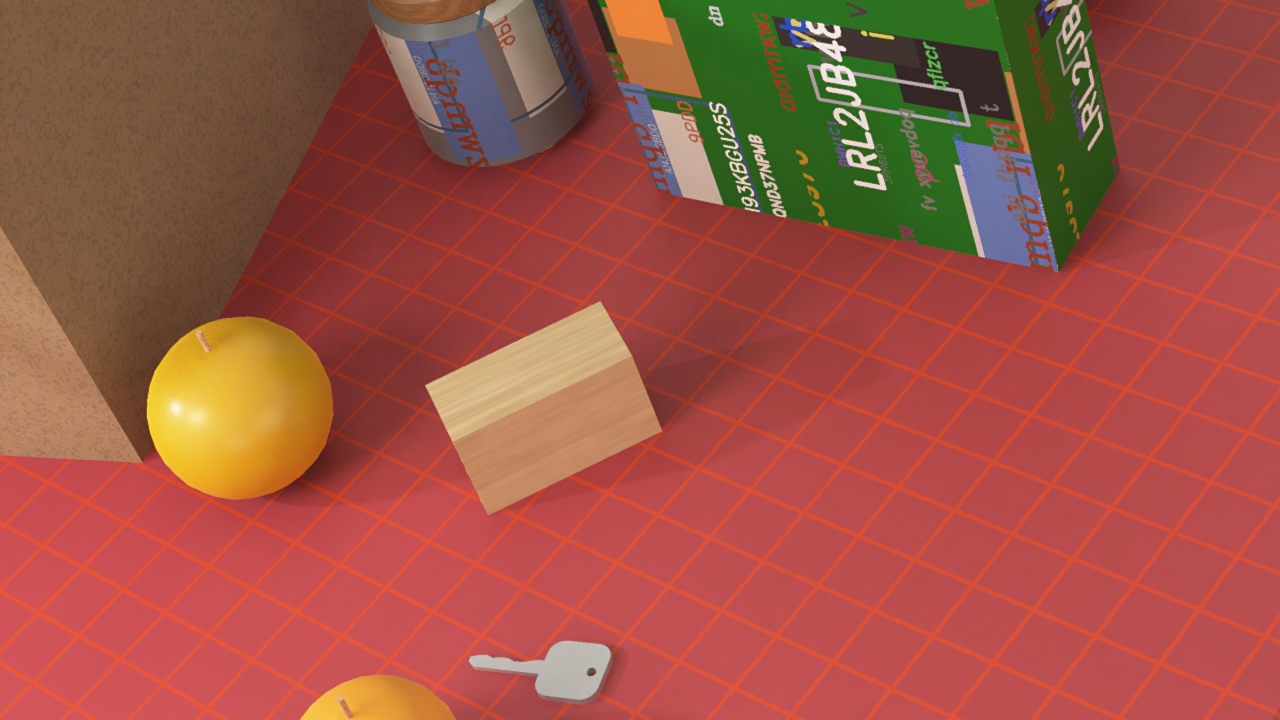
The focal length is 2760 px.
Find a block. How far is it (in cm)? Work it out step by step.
Position in the image: (545, 407)
Edges: (457, 449), (635, 364)
Size in the image = sqrt((635 - 457)^2 + (449 - 364)^2) = 197 px
Actual size ≈ 7.7 cm
Distance = focal length * actual size / size in the image = 2760 * 7.7 / 197 = 107.9 cm
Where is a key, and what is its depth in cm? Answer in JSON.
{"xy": [559, 671], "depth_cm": 102.3}
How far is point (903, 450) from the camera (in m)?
1.056
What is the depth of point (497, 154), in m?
1.227
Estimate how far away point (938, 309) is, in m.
1.103
